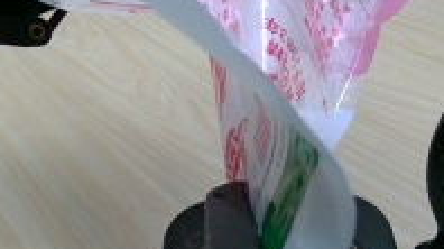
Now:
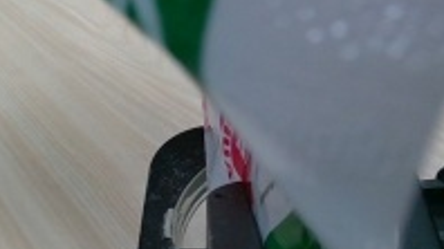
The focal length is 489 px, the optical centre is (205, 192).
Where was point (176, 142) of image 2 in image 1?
[189, 213]
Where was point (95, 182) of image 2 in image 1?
[111, 232]
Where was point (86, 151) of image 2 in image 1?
[102, 201]
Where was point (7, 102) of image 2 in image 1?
[30, 152]
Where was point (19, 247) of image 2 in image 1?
out of view
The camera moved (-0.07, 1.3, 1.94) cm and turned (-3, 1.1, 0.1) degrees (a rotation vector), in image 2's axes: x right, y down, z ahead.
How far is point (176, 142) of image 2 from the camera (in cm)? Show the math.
Same point in image 1: (189, 213)
Lens distortion: small
With the camera's turn undone = (189, 213) rotated by (3, -1.1, -0.1) degrees = (180, 187)
Shift in y = 187 - 142 = 45 px
Pixels from centre = 187 - 192 = -5 px
Depth = (focal length × move down - pixels from centre × move ahead) / shift = (489 × 1.3 - (-5) × 1.94) / 45 = (635.7 - (-9.7)) / 45 = 645.4 / 45 = 14.3 cm
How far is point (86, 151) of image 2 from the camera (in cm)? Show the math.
Same point in image 1: (102, 201)
Lens distortion: small
With the camera's turn undone = (102, 201) rotated by (3, -1.1, -0.1) degrees = (92, 176)
Shift in y = 176 - 151 = 25 px
Pixels from centre = 176 - 192 = -16 px
Depth = (focal length × move down - pixels from centre × move ahead) / shift = (489 × 1.3 - (-16) × 1.94) / 25 = (635.7 - (-31.04)) / 25 = 666.74 / 25 = 26.7 cm
